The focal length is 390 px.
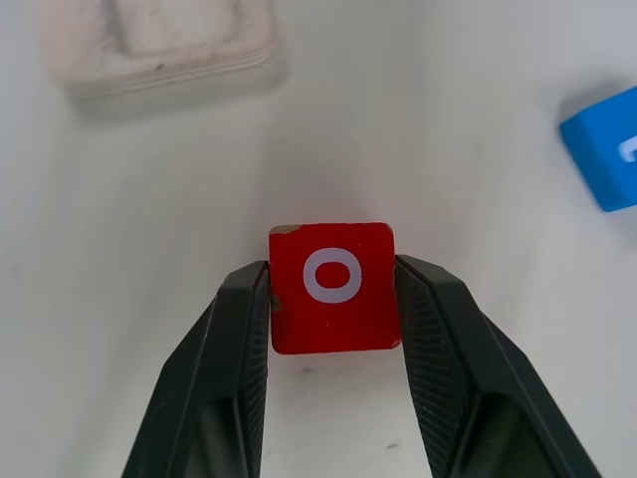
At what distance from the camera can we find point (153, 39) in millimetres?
102

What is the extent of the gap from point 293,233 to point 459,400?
0.053 meters

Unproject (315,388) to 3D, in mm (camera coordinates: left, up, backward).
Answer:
(-1, -39, -101)

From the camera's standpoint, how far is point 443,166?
0.114 meters

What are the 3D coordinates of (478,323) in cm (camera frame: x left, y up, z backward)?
(-2.8, -1.4, -6.7)

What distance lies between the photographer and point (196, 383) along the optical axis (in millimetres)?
60

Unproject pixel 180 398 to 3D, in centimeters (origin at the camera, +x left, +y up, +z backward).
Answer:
(2.0, -2.4, -5.9)

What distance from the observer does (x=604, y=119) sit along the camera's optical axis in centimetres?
10.9

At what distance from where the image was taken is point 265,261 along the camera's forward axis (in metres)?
0.095

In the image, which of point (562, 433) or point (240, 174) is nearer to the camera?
point (562, 433)

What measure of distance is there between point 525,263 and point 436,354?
5.9cm

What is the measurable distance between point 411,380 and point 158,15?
0.364 feet

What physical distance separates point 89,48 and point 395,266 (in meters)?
0.096

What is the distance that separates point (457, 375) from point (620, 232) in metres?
0.090

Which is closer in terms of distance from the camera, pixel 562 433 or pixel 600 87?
pixel 562 433

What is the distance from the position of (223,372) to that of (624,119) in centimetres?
12.5

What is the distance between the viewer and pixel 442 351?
0.067 meters

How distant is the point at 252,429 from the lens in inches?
2.61

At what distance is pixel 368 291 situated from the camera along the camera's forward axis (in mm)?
95

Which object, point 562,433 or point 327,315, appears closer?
point 562,433

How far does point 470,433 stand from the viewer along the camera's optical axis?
0.060 meters
